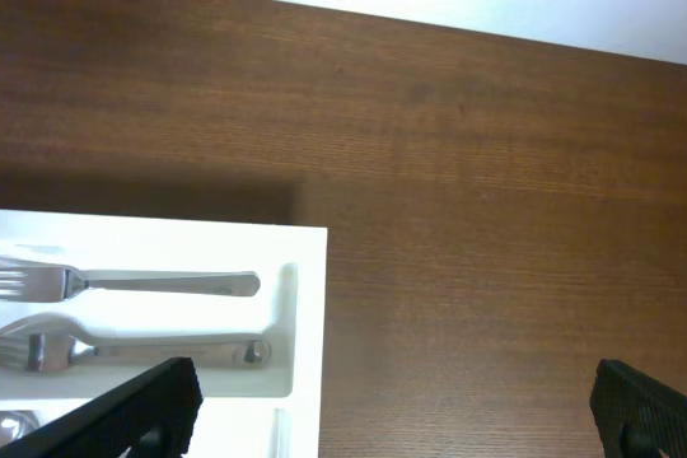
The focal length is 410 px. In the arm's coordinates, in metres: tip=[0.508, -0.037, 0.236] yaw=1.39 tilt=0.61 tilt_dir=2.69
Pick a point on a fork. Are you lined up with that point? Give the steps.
Fork: pixel (40, 284)
Going straight down, the gripper lands at: (336, 317)
Gap right in the image ≈ -0.215 m
Gap up in the image ≈ 0.025 m
Image right, in the arm's axes = (cos(yaw), sin(yaw)) = (cos(1.39), sin(1.39)) = (0.180, 0.984)
Image up, in the arm's axes = (-sin(yaw), cos(yaw)) = (-0.984, 0.180)
Move = gap right * image right + gap up * image up = -0.215 * (0.180, 0.984) + 0.025 * (-0.984, 0.180) = (-0.063, -0.207) m
Target = tip + move = (0.508, -0.037) + (-0.063, -0.207) = (0.445, -0.244) m
Length of the move = sqrt((-0.063)^2 + (-0.207)^2) = 0.216 m
Lined up (within 0.02 m)? 0.216 >= 0.02, so no
